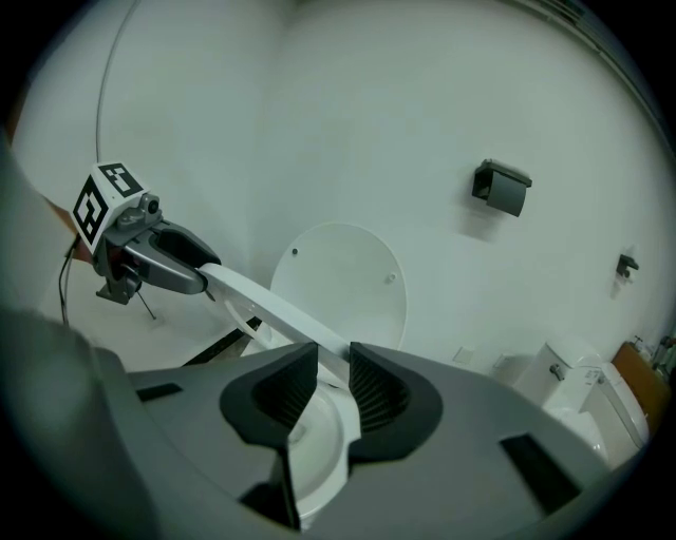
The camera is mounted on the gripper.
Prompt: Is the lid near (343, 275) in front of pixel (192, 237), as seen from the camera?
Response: No.

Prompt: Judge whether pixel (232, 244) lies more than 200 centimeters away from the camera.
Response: No.

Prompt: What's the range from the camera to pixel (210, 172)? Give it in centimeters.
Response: Maybe 53.1 centimeters.

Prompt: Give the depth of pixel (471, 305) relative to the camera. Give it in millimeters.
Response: I'd estimate 526 millimeters.

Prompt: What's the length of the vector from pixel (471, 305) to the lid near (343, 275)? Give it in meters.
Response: About 0.564 meters.

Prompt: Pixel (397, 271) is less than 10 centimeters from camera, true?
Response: No.

